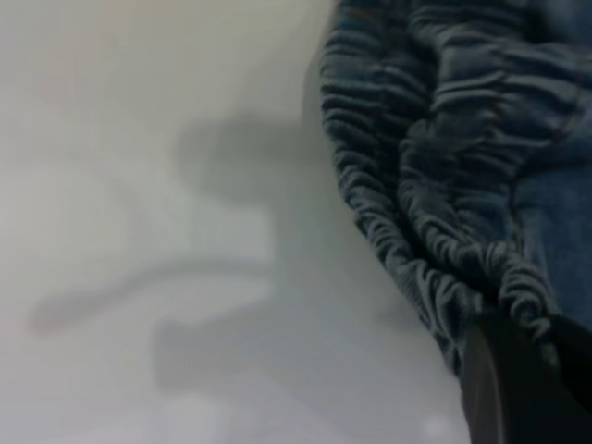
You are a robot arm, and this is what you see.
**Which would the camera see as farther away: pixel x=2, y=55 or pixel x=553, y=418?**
Pixel x=2, y=55

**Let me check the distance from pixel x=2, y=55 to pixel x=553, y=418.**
About 273 mm

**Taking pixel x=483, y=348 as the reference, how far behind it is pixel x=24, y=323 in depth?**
About 145 mm

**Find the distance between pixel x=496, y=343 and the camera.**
About 110 mm

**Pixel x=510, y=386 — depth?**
About 96 mm

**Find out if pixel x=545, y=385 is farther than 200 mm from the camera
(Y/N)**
N

